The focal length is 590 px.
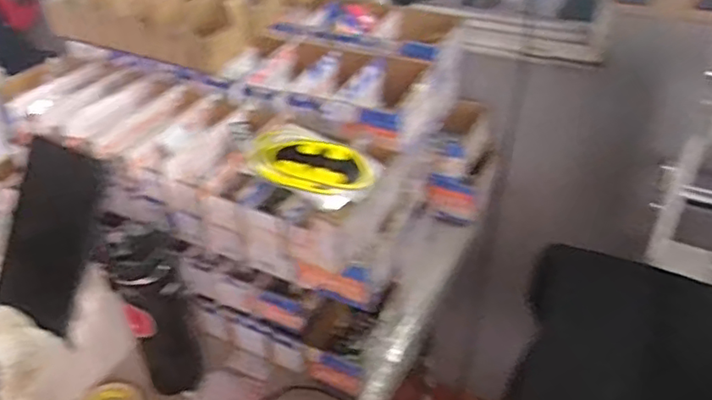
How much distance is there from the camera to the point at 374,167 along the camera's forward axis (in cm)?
69.6

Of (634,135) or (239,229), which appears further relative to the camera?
(634,135)

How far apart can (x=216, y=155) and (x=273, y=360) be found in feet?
1.017

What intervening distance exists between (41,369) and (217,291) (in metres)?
0.240

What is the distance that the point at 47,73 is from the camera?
92.2 centimetres

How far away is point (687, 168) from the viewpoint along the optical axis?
33.49 inches

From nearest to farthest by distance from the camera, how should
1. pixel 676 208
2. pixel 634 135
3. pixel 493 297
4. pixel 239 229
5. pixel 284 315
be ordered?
pixel 239 229 < pixel 284 315 < pixel 676 208 < pixel 634 135 < pixel 493 297

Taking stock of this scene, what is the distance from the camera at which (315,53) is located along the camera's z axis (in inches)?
37.77

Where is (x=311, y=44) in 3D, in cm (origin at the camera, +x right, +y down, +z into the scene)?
(-7.6, -25.6, 95.1)

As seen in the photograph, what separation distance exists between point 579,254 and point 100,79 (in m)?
0.766

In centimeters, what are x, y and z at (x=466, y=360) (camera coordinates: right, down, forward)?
(23.7, 35.3, 135.8)

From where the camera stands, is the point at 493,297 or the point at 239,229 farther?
the point at 493,297

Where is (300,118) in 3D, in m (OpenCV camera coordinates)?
(-0.079, -0.112, 0.802)

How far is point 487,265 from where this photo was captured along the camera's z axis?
1.238m

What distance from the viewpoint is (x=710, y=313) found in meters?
0.797

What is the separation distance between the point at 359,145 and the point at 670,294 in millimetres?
447

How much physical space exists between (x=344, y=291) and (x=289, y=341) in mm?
139

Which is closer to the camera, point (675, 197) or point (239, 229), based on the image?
point (239, 229)

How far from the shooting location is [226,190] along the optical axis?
27.45 inches

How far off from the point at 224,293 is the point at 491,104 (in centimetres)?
58.3

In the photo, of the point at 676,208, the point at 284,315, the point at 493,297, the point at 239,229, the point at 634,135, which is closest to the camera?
the point at 239,229

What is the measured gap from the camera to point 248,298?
0.807m

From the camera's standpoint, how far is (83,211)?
831mm
